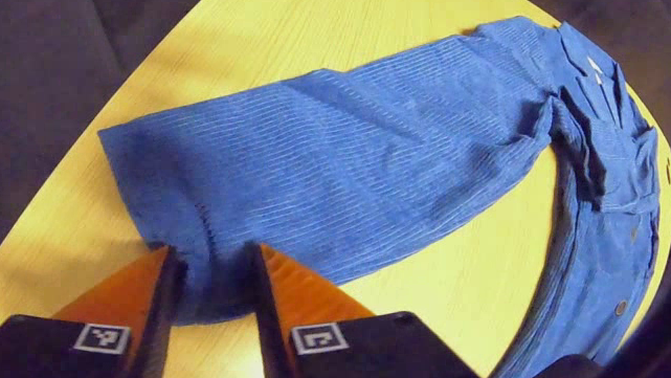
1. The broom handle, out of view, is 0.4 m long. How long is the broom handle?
0.4 m
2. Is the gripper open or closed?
Partly open
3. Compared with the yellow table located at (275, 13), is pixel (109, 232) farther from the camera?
no
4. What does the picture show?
A gripper with orange and black fingers is at the end of a blue corduroy garment's sleeve on a yellow wooden table.
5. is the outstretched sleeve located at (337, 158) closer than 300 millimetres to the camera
yes
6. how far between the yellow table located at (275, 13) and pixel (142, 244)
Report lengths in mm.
around 216 millimetres
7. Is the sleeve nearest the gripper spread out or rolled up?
Spread out
